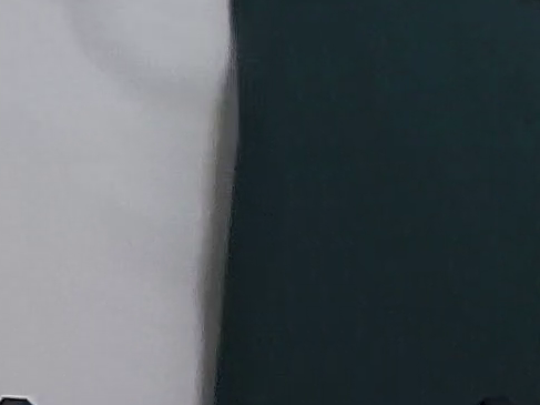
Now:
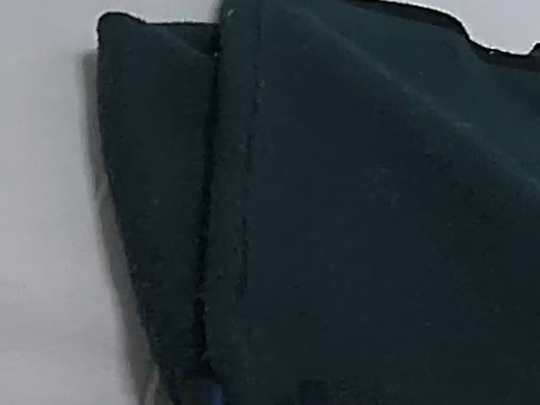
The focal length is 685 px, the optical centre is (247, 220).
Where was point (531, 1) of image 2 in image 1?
out of view
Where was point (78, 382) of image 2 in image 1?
out of view
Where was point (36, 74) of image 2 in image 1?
out of view
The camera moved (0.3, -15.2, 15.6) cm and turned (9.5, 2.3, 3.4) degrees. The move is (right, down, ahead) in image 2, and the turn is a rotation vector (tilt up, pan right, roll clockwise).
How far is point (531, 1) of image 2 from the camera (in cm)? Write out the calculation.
Same point in image 1: out of view, so can't triangulate
Estimated depth ≈ 41.0 cm
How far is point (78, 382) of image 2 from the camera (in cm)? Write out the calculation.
Same point in image 1: out of view, so can't triangulate
Estimated depth ≈ 14.2 cm
